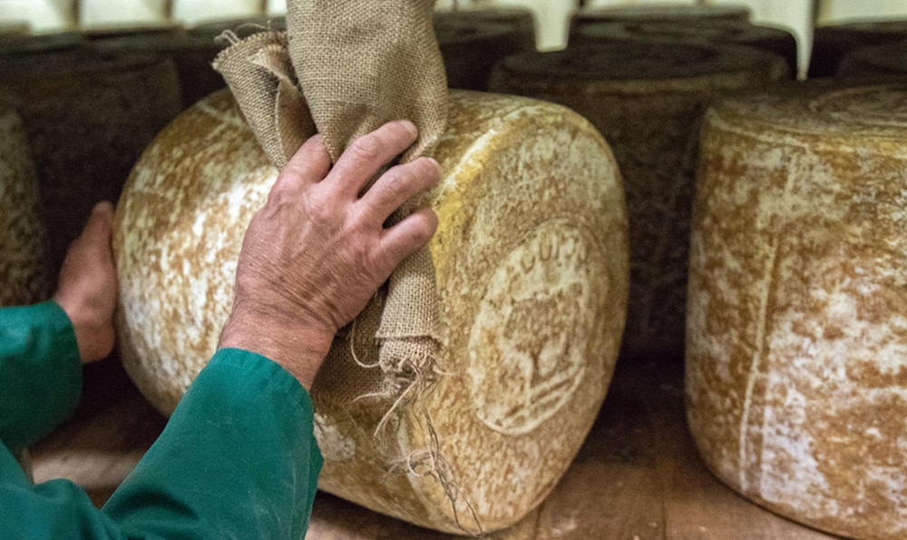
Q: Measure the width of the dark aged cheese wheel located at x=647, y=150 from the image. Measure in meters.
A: around 0.36 m
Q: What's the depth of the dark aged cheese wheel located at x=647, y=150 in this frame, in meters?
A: around 1.48 m
